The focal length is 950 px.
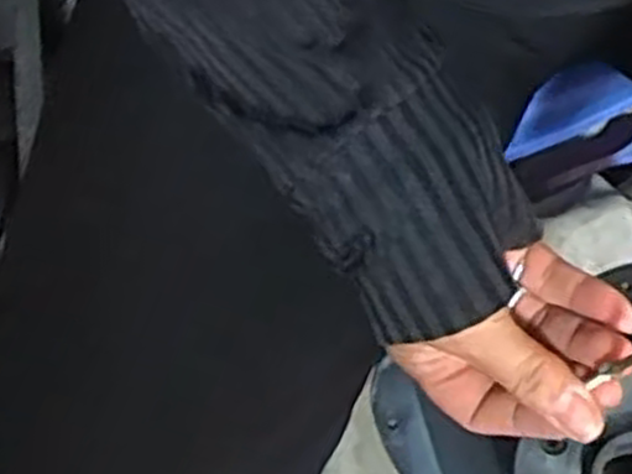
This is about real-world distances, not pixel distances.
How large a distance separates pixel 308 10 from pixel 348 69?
26mm

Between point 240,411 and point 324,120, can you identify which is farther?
point 240,411

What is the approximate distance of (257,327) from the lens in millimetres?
367

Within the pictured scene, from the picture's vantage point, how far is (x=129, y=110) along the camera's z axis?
369 mm

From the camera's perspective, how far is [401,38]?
337mm

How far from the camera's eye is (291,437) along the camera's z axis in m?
0.374

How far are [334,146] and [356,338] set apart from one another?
0.095 meters

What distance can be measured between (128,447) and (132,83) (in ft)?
0.453

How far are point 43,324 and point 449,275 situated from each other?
150mm

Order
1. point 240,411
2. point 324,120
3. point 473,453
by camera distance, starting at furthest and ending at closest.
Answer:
1. point 473,453
2. point 240,411
3. point 324,120

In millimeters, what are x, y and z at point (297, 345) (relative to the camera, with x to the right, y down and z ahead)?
(-7, 42, 374)

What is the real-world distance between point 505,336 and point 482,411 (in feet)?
0.152

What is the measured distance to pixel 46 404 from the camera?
1.123 feet

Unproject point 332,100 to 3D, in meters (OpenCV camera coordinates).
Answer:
(0.006, -0.047, 0.328)

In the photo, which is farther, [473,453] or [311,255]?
[473,453]

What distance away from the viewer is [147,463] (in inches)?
13.72

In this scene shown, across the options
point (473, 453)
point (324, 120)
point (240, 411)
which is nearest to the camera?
point (324, 120)

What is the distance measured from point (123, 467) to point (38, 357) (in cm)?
5.0

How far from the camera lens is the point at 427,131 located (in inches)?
13.06

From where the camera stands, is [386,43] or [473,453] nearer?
[386,43]

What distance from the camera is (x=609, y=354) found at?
342 millimetres

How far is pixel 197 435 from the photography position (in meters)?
0.357

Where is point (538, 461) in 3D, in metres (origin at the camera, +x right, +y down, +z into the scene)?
(0.095, 0.095, 0.410)
